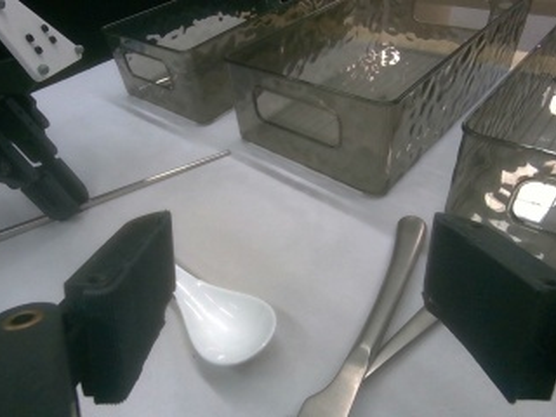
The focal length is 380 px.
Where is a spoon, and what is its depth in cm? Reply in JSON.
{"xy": [228, 317], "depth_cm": 21.9}
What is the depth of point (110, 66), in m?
0.527
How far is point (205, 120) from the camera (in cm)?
38.0
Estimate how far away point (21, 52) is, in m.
0.214
